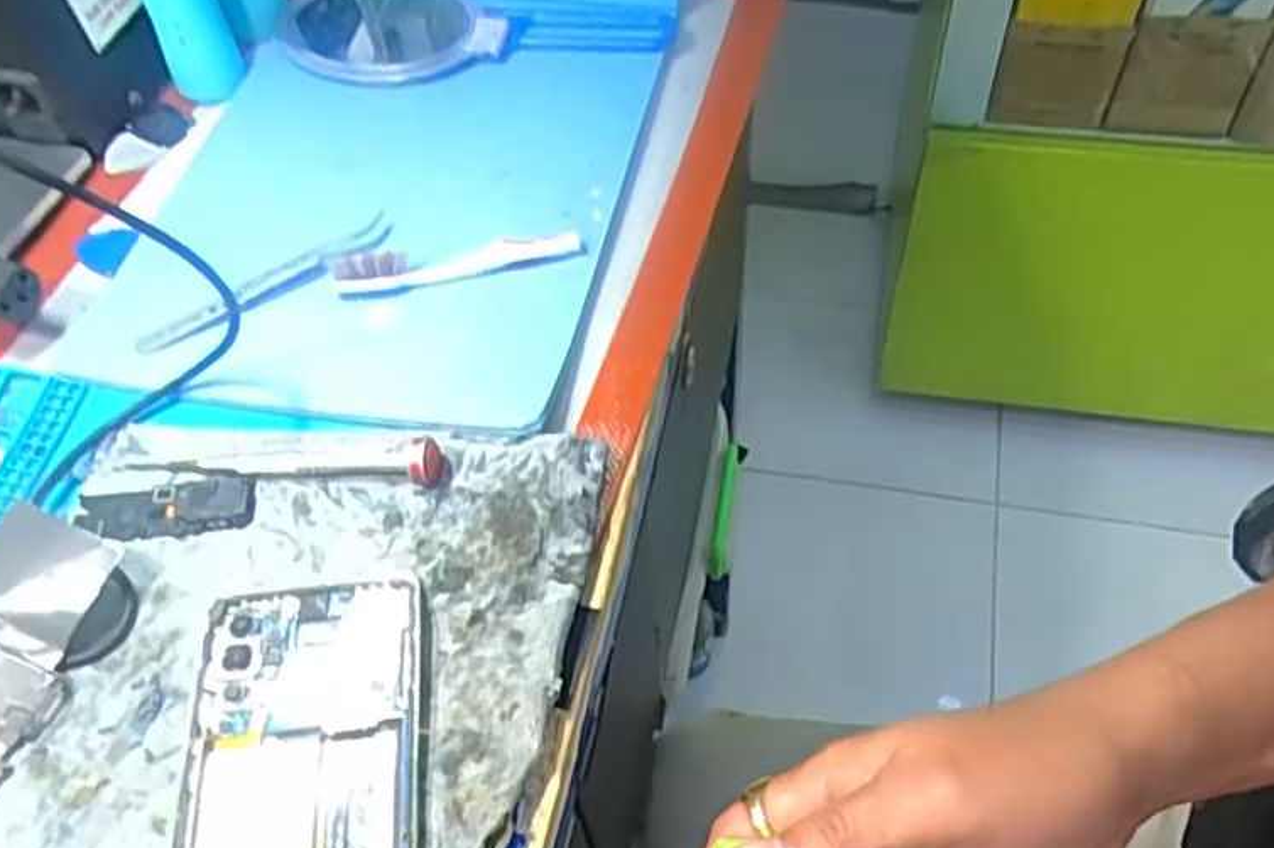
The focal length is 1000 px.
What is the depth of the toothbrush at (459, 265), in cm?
42.5
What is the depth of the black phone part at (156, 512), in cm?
37.3
